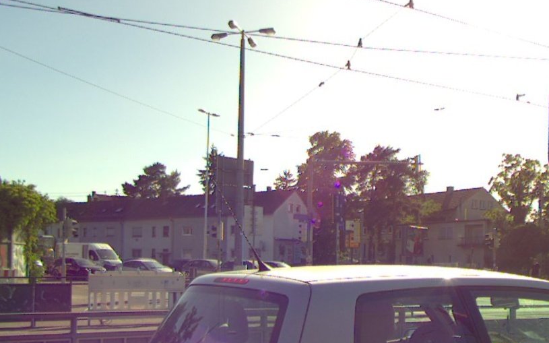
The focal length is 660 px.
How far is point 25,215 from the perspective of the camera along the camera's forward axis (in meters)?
30.2

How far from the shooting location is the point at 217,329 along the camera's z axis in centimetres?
279

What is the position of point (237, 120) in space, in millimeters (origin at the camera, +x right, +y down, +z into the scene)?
(-1762, -2298, 32838)

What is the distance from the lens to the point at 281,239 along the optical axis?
252ft

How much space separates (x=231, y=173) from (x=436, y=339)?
30.3 meters

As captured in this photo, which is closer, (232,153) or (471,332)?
(471,332)

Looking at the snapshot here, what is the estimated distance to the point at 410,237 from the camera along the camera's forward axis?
6735cm

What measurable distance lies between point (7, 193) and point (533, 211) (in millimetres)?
57292

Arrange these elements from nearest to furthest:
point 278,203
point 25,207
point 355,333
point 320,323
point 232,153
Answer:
point 320,323 < point 355,333 < point 25,207 < point 232,153 < point 278,203

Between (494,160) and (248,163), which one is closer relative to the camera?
(248,163)

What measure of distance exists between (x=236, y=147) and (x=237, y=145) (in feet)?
0.37

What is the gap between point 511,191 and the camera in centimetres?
7146

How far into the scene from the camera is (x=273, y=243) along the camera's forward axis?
75.3 meters

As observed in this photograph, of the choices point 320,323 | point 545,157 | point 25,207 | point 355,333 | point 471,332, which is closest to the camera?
point 320,323

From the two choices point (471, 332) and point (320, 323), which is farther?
point (471, 332)

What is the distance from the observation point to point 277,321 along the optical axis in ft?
7.26

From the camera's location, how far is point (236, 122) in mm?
32817

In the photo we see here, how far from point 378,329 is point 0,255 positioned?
26.9 m

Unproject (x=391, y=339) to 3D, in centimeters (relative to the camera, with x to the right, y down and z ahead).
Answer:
(70, 96, 385)

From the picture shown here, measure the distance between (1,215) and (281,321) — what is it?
27475 millimetres

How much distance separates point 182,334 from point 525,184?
74.2 metres

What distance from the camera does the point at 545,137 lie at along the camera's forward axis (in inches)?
305

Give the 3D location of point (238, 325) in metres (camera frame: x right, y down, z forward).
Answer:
(-0.15, 0.65, 2.87)
